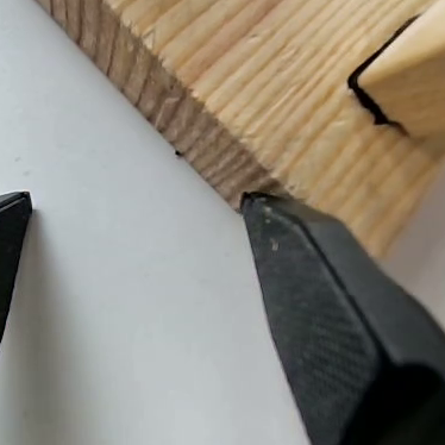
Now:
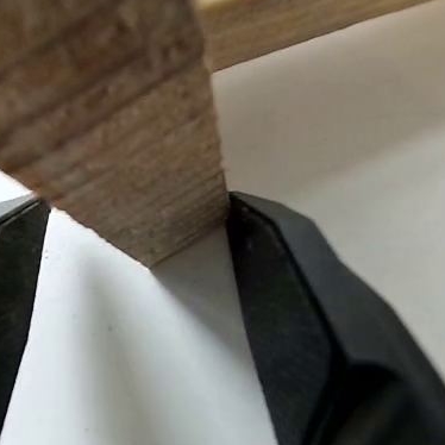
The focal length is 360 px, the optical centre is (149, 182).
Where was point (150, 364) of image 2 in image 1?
[86, 357]
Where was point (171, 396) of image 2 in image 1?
[103, 387]
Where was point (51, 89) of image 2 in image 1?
moved
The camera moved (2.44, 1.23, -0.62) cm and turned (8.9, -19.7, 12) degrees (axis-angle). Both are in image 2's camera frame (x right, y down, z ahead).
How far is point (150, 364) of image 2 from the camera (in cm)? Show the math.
Same point in image 1: (86, 357)
Lens distortion: small
With the camera's turn undone = (86, 357) rotated by (-8.9, 19.7, -12) degrees = (259, 433)
Parallax in x = 259 - 150 = 109 px
Pixels from centre = 259 - 149 = 110 px
Depth = (focal length * move right - pixels from centre * move ahead) / parallax = (360 * 2.44 - 110 * (-0.62)) / 109 = (878.4 - (-68.2)) / 109 = 946.6 / 109 = 8.7 cm
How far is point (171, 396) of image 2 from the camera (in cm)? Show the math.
Same point in image 1: (103, 387)
Lens distortion: small
With the camera's turn undone = (103, 387) rotated by (-8.9, 19.7, -12) degrees = (287, 471)
Parallax in x = 287 - 171 = 116 px
Pixels from centre = 287 - 149 = 138 px
Depth = (focal length * move right - pixels from centre * move ahead) / parallax = (360 * 2.44 - 138 * (-0.62)) / 116 = (878.4 - (-85.56)) / 116 = 963.96 / 116 = 8.3 cm
